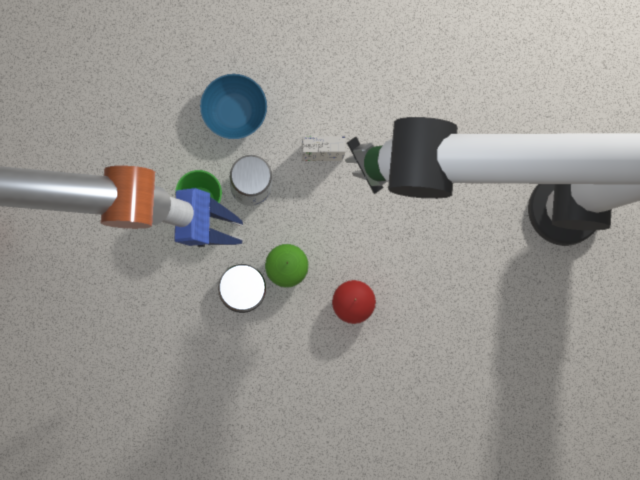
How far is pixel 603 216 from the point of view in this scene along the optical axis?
2.760 m

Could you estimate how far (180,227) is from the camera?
8.398 ft

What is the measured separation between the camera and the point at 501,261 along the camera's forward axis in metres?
2.959

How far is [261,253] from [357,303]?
0.677 feet

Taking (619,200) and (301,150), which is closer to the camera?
(619,200)

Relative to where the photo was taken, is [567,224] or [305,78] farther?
[305,78]

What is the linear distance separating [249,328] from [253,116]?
385mm

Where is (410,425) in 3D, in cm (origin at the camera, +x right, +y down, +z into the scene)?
(16.1, 33.0, 290.9)

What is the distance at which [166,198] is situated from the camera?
2473 millimetres

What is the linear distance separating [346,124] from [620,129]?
504 millimetres

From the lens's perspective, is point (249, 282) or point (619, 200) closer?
point (619, 200)

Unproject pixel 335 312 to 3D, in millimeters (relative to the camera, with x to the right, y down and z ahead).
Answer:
(27, 128, 2889)

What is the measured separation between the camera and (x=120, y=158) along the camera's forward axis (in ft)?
9.691

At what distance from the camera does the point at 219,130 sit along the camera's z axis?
2951mm

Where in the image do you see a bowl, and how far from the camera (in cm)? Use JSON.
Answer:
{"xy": [233, 106], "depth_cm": 297.3}

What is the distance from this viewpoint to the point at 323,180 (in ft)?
9.728

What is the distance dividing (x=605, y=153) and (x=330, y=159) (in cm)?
64.8

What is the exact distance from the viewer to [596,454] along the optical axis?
2.917 metres

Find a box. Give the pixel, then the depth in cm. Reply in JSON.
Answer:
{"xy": [323, 148], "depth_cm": 288.9}
